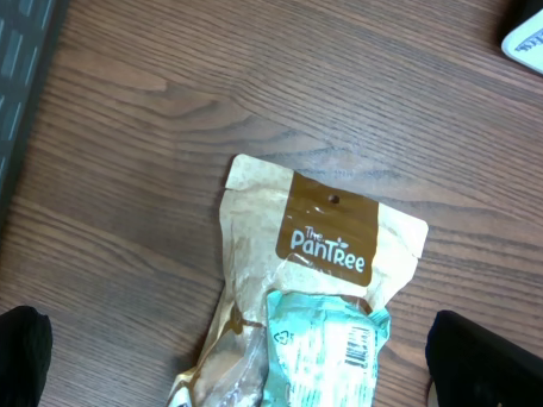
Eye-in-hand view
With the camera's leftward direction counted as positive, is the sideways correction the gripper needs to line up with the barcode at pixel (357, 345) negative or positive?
Negative
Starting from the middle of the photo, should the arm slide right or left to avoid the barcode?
Left
